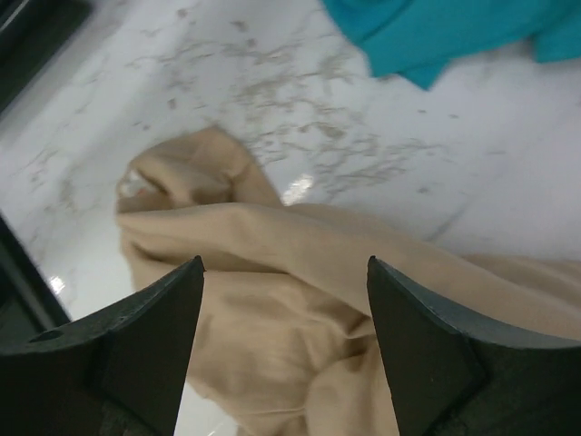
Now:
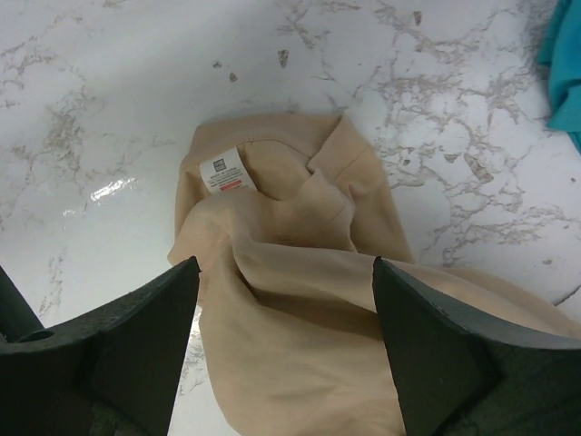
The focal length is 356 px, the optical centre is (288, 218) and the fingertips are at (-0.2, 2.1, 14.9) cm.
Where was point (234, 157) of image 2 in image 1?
[135, 174]
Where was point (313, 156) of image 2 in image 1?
[190, 159]
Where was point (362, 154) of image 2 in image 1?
[227, 148]
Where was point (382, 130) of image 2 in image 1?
[246, 127]
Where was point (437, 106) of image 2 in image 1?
[282, 96]
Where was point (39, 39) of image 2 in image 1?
[51, 142]
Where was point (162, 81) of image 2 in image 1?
[109, 144]
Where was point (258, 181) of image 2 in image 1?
[157, 184]
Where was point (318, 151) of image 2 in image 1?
[193, 154]
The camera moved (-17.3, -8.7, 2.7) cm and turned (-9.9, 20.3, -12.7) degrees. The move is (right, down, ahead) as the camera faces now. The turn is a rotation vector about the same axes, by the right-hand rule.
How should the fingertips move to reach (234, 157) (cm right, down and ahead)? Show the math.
Match in image 1: (135, 174)
Lens distortion: small
Corrected for the turn = (135, 174) rotated by (9.9, -20.3, 12.7) degrees = (-37, 27)
Parallax in x = -37 - 234 = -271 px
Pixels from centre = -37 - 288 = -325 px
Depth = (focal length · move right - pixels from centre · move ahead) / parallax = (356 · (-17.3) - (-325) · 2.7) / (-271) = (-6158.8 - (-877.5)) / (-271) = -5281.3 / (-271) = 19.5 cm
Right of the camera = (x - centre x) · depth / focal length = (234 - 288) · 19.5 / 356 = -3.0 cm
Down from the camera = (y - centre y) · depth / focal length = (157 - 218) · 19.5 / 356 = -3.3 cm
Offset = (right, down, depth) - fingertips = (-3.0, -3.3, 19.5) - (-0.2, 2.1, 14.9) = (-2.8, -5.4, 4.6) cm
Between the fingers? no
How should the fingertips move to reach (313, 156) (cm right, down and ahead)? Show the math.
Match in image 1: (190, 159)
Lens distortion: small
Corrected for the turn = (190, 159) rotated by (9.9, -20.3, 12.7) degrees = (51, 34)
Parallax in x = 51 - 313 = -262 px
Pixels from centre = 51 - 288 = -237 px
Depth = (focal length · move right - pixels from centre · move ahead) / parallax = (356 · (-17.3) - (-237) · 2.7) / (-262) = (-6158.8 - (-639.9)) / (-262) = -5518.9 / (-262) = 21.1 cm
Right of the camera = (x - centre x) · depth / focal length = (313 - 288) · 21.1 / 356 = 1.5 cm
Down from the camera = (y - centre y) · depth / focal length = (156 - 218) · 21.1 / 356 = -3.7 cm
Offset = (right, down, depth) - fingertips = (1.5, -3.7, 21.1) - (-0.2, 2.1, 14.9) = (1.7, -5.8, 6.2) cm
Between the fingers? no
